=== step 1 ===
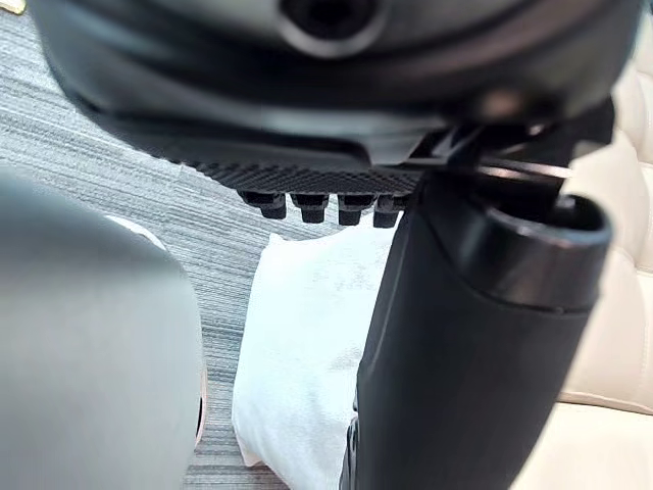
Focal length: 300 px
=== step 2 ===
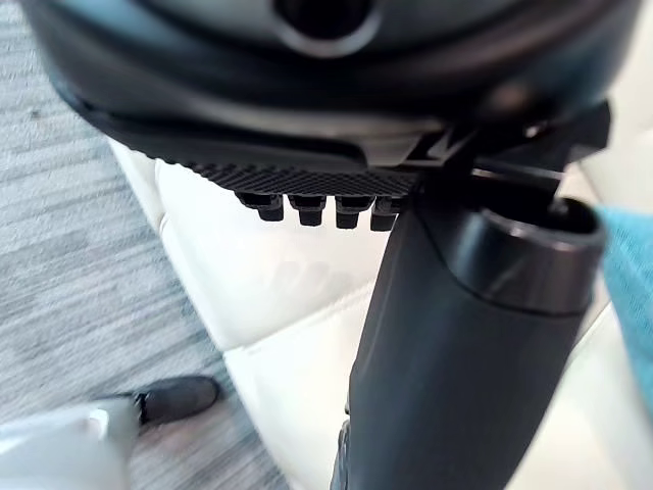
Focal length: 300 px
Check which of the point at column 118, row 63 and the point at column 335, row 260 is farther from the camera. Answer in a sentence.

Looking at the point at column 118, row 63 and the point at column 335, row 260, the one further back is the point at column 335, row 260.

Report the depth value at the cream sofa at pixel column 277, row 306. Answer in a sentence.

The depth at the cream sofa at pixel column 277, row 306 is 241mm.

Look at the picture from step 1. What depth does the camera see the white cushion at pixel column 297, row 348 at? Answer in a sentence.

The image puts the white cushion at pixel column 297, row 348 at a depth of 364mm.

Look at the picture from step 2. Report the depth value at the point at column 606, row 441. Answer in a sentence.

The distance from the camera to the point at column 606, row 441 is 240mm.

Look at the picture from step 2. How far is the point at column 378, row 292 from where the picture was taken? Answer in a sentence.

Along the camera's viewing axis, the point at column 378, row 292 is 68mm out.

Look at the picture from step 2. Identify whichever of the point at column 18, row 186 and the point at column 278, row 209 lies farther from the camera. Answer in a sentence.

Comparing the point at column 278, row 209 and the point at column 18, row 186, the more distant object is the point at column 18, row 186.

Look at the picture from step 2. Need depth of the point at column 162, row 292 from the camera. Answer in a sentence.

The depth at the point at column 162, row 292 is 555mm.

